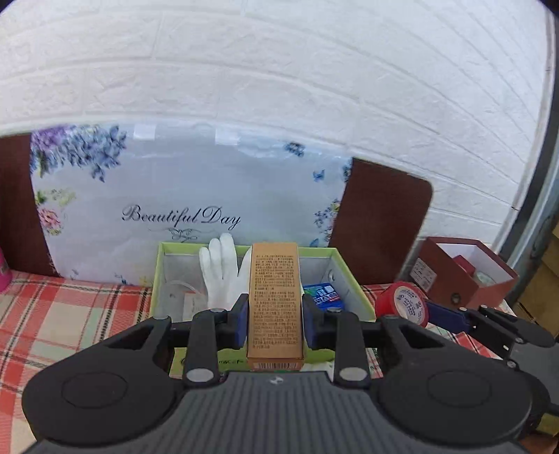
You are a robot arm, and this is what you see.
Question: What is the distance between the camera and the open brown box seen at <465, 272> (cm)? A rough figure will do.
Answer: ~41 cm.

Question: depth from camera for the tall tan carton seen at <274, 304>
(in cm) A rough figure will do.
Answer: ~13 cm.

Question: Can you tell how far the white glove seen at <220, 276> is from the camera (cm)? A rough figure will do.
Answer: ~35 cm.

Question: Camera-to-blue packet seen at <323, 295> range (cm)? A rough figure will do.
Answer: ~37 cm.

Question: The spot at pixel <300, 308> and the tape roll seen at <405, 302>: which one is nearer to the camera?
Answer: The spot at pixel <300, 308>.

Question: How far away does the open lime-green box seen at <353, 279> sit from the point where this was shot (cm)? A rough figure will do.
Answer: ~37 cm.

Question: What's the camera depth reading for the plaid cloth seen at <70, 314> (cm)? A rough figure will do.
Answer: ~29 cm.

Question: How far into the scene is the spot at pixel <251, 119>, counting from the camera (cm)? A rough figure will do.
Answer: ~33 cm.

